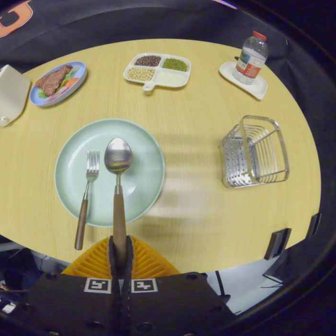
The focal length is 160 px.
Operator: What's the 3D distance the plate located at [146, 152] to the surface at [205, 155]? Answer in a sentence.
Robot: As the crow flies, the plate located at [146, 152] to the surface at [205, 155] is 10.8 cm.
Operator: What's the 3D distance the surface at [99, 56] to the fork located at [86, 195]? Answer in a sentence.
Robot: As the crow flies, the surface at [99, 56] to the fork located at [86, 195] is 51.8 cm.
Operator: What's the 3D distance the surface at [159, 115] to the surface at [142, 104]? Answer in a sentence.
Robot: As the crow flies, the surface at [159, 115] to the surface at [142, 104] is 5.0 cm.
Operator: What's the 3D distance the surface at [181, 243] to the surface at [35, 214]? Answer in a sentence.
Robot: As the crow flies, the surface at [181, 243] to the surface at [35, 214] is 32.8 cm.
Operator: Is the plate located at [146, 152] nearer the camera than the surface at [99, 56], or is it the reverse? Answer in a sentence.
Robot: Of the plate located at [146, 152] and the surface at [99, 56], the one in front from the camera's view is the plate located at [146, 152].
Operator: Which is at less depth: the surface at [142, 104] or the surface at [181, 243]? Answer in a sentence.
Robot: Comparing the surface at [142, 104] with the surface at [181, 243], the nearer to the camera is the surface at [181, 243].
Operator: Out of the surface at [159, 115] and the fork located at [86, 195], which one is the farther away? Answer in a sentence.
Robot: Given the surface at [159, 115] and the fork located at [86, 195], the farther one from the lens is the surface at [159, 115].
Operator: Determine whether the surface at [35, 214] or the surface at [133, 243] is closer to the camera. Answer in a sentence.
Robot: Comparing the surface at [35, 214] and the surface at [133, 243], the smaller distance from the camera belongs to the surface at [133, 243].
